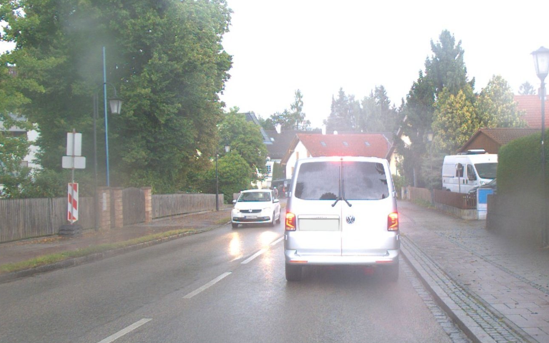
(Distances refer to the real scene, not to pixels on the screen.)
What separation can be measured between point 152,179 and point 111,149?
220 cm

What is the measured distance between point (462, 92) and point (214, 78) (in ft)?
49.9

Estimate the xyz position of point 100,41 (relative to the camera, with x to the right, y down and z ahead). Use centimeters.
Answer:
(-701, -500, 2849)

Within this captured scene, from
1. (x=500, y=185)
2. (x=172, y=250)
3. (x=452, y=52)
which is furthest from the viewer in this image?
(x=452, y=52)

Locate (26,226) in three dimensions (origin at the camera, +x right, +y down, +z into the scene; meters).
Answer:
(-6.33, 1.35, 18.10)

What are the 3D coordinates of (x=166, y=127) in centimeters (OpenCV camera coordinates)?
(-462, -178, 3002)

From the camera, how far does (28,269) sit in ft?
39.9

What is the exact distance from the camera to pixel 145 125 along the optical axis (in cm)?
2995

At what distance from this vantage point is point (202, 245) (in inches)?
735

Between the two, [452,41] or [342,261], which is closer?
[342,261]

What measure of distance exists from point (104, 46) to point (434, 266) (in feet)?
66.4

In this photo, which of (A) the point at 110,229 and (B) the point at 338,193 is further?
(A) the point at 110,229

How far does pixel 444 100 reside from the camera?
4252 centimetres

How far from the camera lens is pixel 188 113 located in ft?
112

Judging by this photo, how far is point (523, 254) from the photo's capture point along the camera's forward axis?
520 inches

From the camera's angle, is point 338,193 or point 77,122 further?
point 77,122

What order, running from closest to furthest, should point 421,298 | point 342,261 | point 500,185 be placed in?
point 421,298 → point 342,261 → point 500,185

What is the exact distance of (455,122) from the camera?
4124 cm

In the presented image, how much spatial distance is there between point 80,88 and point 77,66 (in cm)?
195

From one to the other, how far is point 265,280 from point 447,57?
37.4m

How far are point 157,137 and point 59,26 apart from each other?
18.5 feet

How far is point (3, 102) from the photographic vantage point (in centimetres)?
1599

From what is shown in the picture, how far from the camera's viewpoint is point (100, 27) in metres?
28.3
